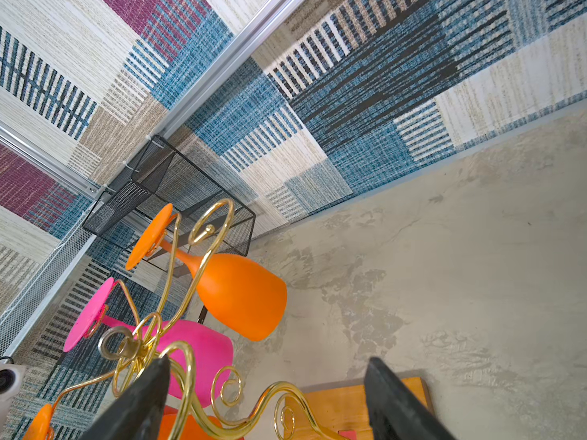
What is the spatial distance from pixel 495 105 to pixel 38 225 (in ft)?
3.43

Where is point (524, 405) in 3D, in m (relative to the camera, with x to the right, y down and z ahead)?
(0.233, 0.177, 0.299)

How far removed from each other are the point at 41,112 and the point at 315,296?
752 millimetres

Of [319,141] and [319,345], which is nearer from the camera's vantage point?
[319,345]

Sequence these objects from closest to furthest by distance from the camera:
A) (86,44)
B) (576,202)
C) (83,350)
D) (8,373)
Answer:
(8,373) < (576,202) < (86,44) < (83,350)

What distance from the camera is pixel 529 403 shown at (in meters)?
0.30

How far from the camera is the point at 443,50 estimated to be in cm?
44.3

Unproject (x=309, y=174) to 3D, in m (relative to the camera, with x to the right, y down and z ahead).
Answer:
(0.034, -0.100, 0.645)

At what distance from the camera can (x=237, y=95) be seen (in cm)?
52.8

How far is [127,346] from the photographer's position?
0.596 ft

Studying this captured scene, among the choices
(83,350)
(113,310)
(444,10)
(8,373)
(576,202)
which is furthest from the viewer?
(113,310)

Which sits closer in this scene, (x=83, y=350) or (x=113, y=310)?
(x=83, y=350)

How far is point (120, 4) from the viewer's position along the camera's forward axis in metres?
0.42

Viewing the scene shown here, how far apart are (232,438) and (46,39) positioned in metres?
0.68

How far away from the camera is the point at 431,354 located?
37.1 cm

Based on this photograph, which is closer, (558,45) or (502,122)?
(558,45)

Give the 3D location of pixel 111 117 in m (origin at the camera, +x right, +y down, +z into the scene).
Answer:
(-0.422, -0.220, 0.581)

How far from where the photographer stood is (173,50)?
0.47 metres

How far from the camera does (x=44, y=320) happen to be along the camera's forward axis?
1.984 feet

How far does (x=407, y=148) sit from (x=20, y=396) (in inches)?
38.40

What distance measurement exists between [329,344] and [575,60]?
0.54 meters

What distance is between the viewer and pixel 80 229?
0.69 metres

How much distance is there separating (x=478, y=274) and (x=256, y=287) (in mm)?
304
